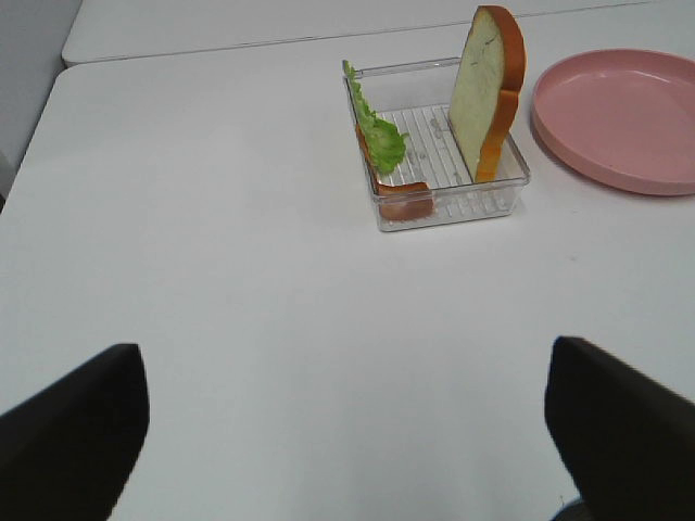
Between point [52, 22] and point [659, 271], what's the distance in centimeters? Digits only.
73.7
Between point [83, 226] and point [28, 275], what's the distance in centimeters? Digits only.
6.2
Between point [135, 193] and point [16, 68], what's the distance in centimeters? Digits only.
22.0
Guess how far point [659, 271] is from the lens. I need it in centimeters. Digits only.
43.6
